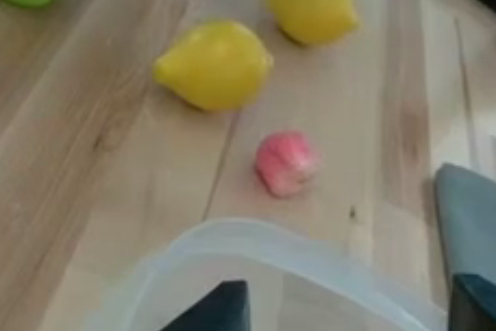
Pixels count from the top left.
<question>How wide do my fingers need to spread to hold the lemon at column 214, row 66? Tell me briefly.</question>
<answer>The lemon at column 214, row 66: about 46 millimetres.</answer>
